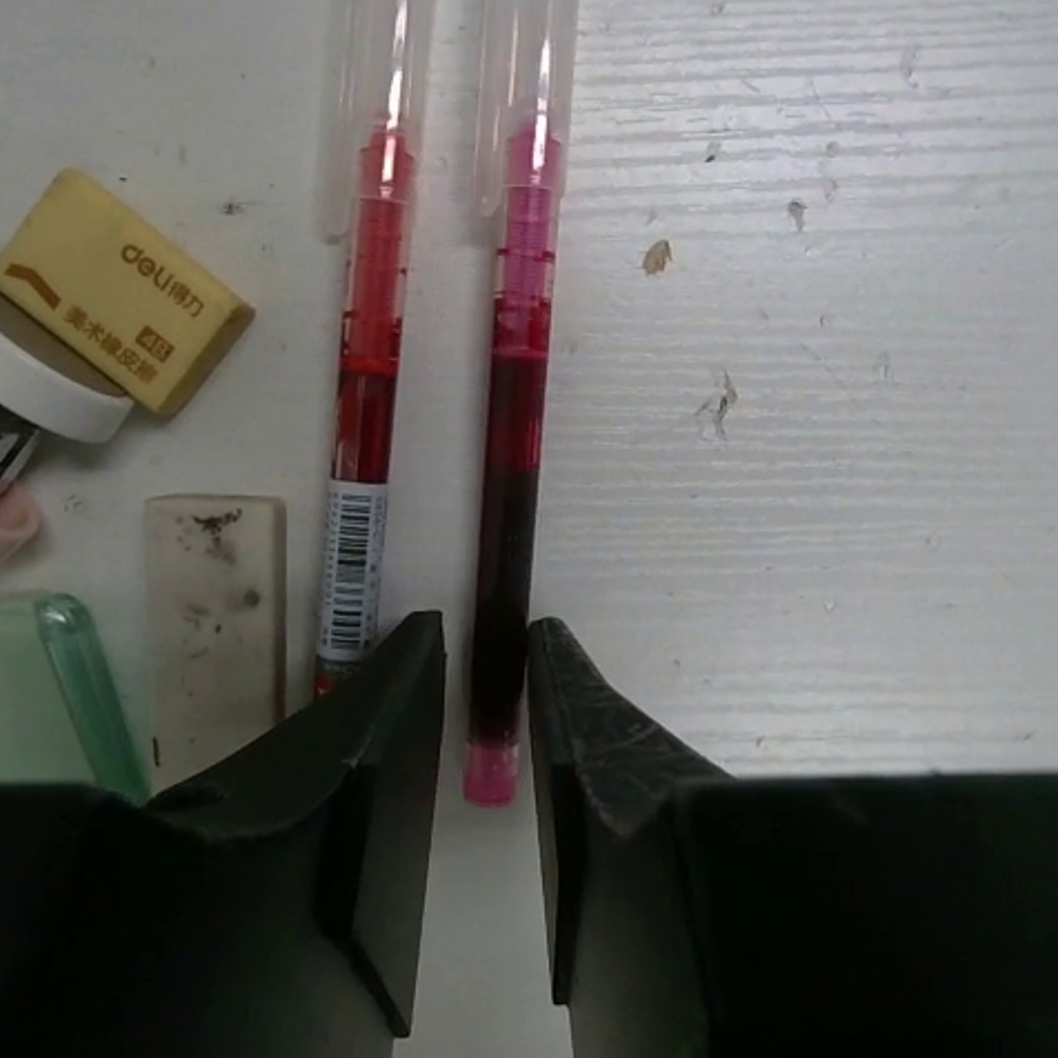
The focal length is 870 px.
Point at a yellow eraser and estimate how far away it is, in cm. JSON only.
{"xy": [123, 296], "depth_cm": 13.0}
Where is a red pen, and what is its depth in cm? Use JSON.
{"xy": [390, 23], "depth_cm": 13.8}
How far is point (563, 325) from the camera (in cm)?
14.5
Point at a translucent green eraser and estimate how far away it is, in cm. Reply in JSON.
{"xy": [14, 679], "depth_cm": 13.8}
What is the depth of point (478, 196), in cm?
14.2
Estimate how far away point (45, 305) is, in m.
0.130
